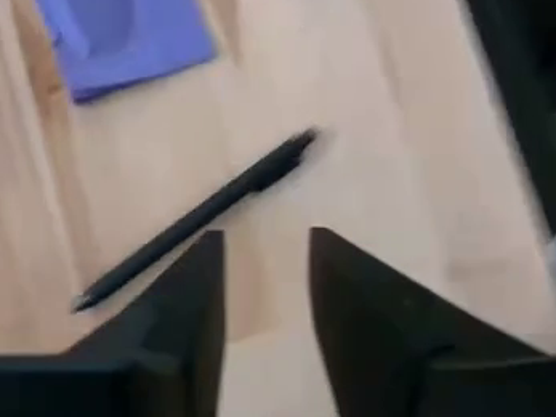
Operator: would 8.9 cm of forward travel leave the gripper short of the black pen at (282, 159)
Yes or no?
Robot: yes
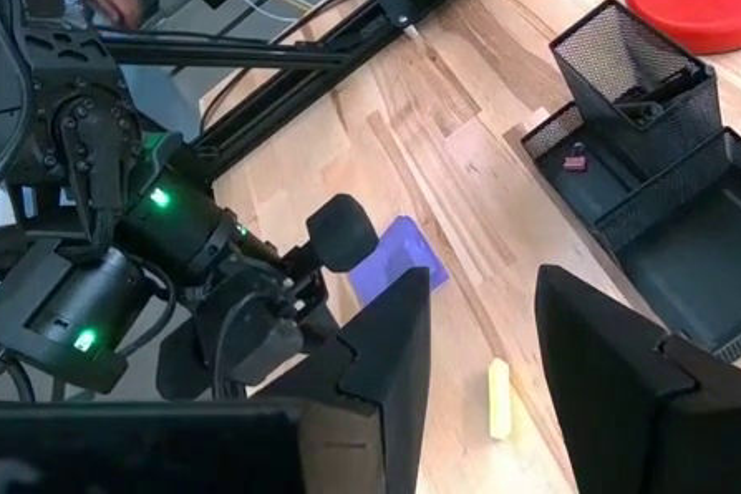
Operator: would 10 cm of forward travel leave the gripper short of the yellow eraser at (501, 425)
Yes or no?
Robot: yes
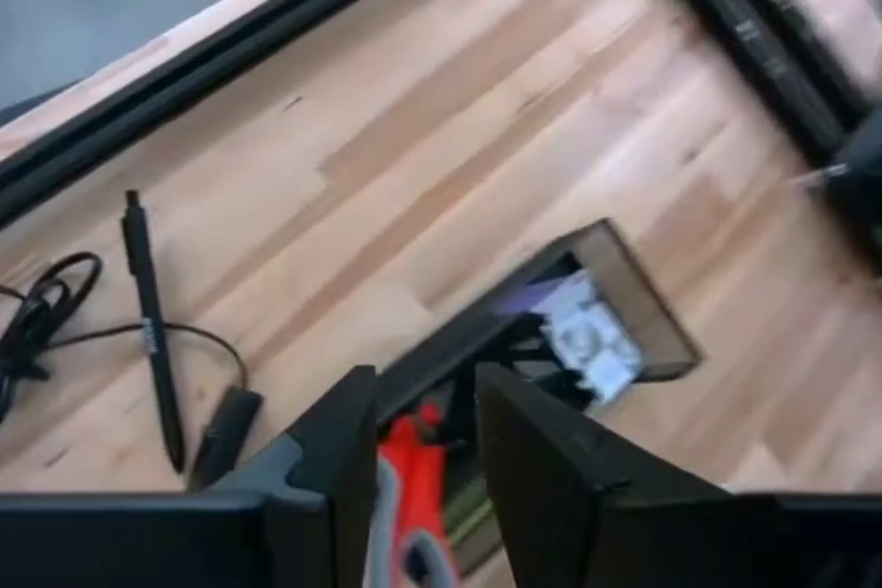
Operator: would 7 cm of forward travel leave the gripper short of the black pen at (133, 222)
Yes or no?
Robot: yes
